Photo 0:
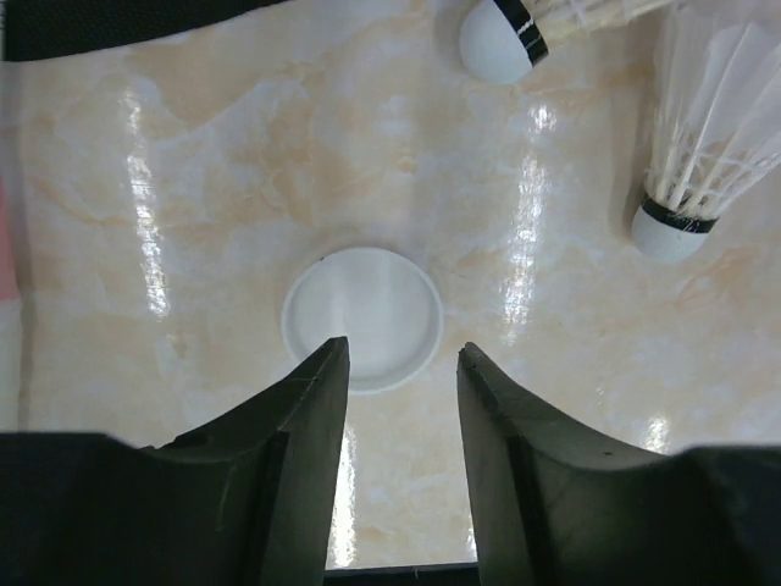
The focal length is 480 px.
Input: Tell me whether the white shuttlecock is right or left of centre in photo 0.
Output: Right.
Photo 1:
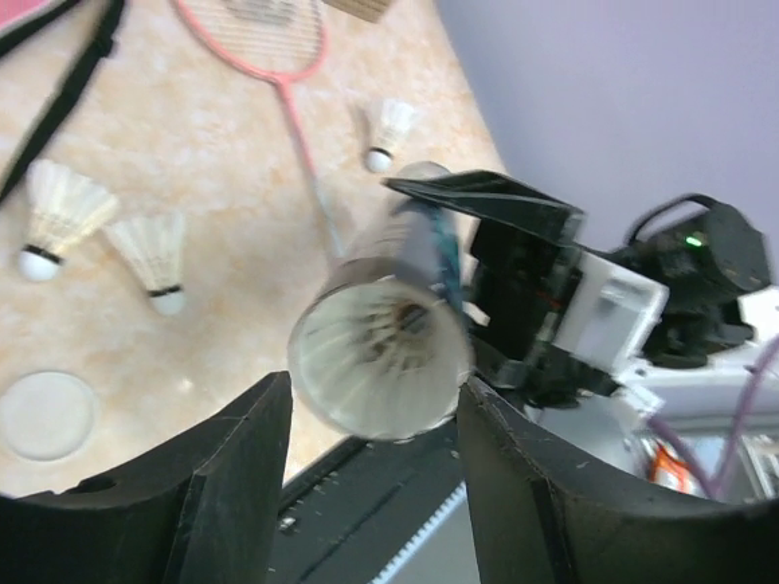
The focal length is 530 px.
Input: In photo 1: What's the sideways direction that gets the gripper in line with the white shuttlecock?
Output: Left.
